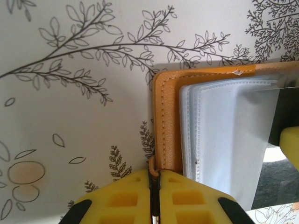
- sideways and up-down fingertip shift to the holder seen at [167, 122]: 0.6 centimetres right, 3.0 centimetres up.
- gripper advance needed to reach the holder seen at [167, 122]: 0.7 centimetres.
